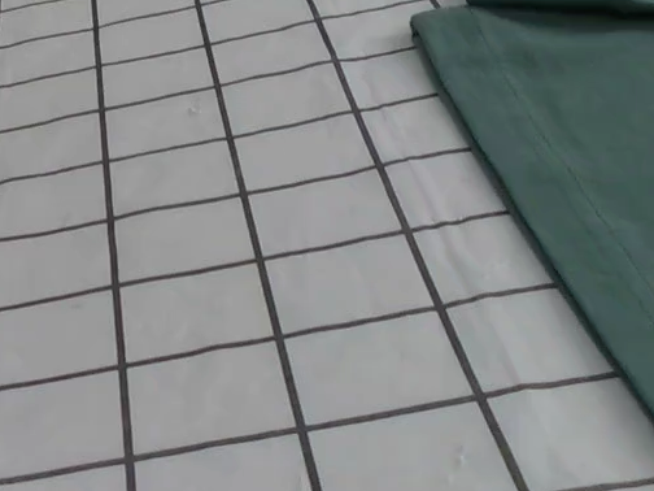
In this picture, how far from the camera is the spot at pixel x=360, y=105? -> 0.451 m
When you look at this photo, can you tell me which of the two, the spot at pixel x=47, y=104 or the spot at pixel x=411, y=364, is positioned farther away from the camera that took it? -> The spot at pixel x=47, y=104
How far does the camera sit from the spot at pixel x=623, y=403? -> 0.315 m
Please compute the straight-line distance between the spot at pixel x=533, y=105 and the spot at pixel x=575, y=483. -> 0.168 m
